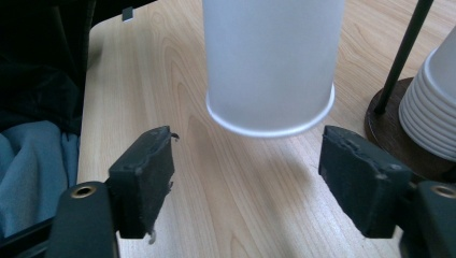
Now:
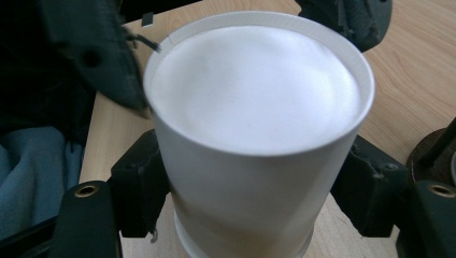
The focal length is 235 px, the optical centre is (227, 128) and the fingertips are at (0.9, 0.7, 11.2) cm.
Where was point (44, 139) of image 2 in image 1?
[41, 132]
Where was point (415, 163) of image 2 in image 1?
[371, 113]
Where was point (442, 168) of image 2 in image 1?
[392, 114]
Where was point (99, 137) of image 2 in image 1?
[93, 124]
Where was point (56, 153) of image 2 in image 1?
[54, 144]
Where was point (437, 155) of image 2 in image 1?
[386, 100]
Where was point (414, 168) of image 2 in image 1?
[371, 117]
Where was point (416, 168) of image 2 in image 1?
[372, 117]
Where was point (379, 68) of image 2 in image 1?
[342, 39]
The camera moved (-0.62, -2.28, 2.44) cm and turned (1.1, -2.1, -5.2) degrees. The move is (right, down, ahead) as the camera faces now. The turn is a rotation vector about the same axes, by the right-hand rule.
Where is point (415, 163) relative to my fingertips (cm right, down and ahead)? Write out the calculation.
Match in image 1: (371, 113)
Lens distortion: small
With the camera's turn undone = (371, 113) rotated by (-1.1, 2.1, 5.2) degrees = (384, 131)
Shift in y = 131 - 163 = -32 px
Pixels from centre = 131 - 128 = 3 px
Depth = (focal length * move down - pixels from centre * move ahead) / shift = (235 * (-2.28) - 3 * 2.44) / (-32) = (-535.8 - 7.32) / (-32) = -543.12 / (-32) = 17.0 cm
Right of the camera: about 13.8 cm
Down from the camera: about 2.6 cm
Offset = (right, down, depth) - fingertips = (13.8, 2.6, 17.0) - (0.9, 0.7, 11.2) = (12.9, 1.9, 5.8) cm
Is that point where the fingertips would close? no
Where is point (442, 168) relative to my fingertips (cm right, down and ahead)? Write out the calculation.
Match in image 1: (392, 114)
Lens distortion: small
With the camera's turn undone = (392, 114) rotated by (-1.1, 2.1, 5.2) degrees = (406, 134)
Shift in x = 406 - 442 = -36 px
Pixels from centre = 406 - 227 = 179 px
Depth = (focal length * move right - pixels from centre * move ahead) / shift = (235 * (-0.62) - 179 * 2.44) / (-36) = (-145.7 - 436.76) / (-36) = -582.46 / (-36) = 16.2 cm
Right of the camera: about 15.0 cm
Down from the camera: about 2.8 cm
Offset = (right, down, depth) - fingertips = (15.0, 2.8, 16.2) - (0.9, 0.7, 11.2) = (14.1, 2.1, 5.0) cm
Is that point where the fingertips would close? no
